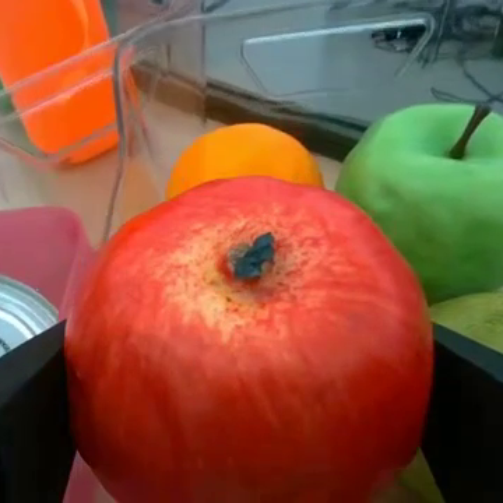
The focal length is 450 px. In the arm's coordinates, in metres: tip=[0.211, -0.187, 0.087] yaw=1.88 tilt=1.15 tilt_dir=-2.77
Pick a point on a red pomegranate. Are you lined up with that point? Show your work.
Red pomegranate: pixel (252, 336)
Where the gripper would land if lowered vertically: (240, 330)
Offset right in the image ≈ 0.003 m
Offset up in the image ≈ -0.025 m
Image right, in the arm's axes = (cos(yaw), sin(yaw)) = (cos(1.88), sin(1.88)) = (-0.304, 0.953)
Image up, in the arm's axes = (-sin(yaw), cos(yaw)) = (-0.953, -0.304)
Move = offset right · image right + offset up · image up = 0.003 · (-0.304, 0.953) + (-0.025) · (-0.953, -0.304) = (0.023, 0.010) m
Goal = tip + move = (0.211, -0.187) + (0.023, 0.010) = (0.234, -0.177) m
Distance to move = √(0.023² + 0.010²) = 0.025 m
Lined up (within 0.02 m)? 0.025 ≥ 0.02, so no
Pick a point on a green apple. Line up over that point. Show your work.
Green apple: pixel (450, 176)
Where the gripper would land if lowered vertically: (240, 330)
Offset right in the image ≈ 0.074 m
Offset up in the image ≈ 0.060 m
Image right, in the arm's axes = (cos(yaw), sin(yaw)) = (cos(1.88), sin(1.88)) = (-0.304, 0.953)
Image up, in the arm's axes = (-sin(yaw), cos(yaw)) = (-0.953, -0.304)
Move = offset right · image right + offset up · image up = 0.074 · (-0.304, 0.953) + 0.060 · (-0.953, -0.304) = (-0.080, 0.052) m
Goal = tip + move = (0.211, -0.187) + (-0.080, 0.052) = (0.131, -0.135) m
Distance to move = √((-0.080)² + 0.052²) = 0.095 m
Lined up before the move (within 0.02 m)? 0.095 ≥ 0.02, so no
